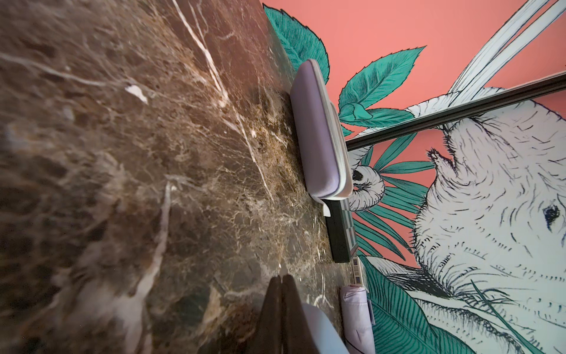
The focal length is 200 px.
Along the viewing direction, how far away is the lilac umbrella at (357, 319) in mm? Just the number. 291
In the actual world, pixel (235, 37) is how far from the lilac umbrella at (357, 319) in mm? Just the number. 374
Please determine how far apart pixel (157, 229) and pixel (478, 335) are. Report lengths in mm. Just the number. 780
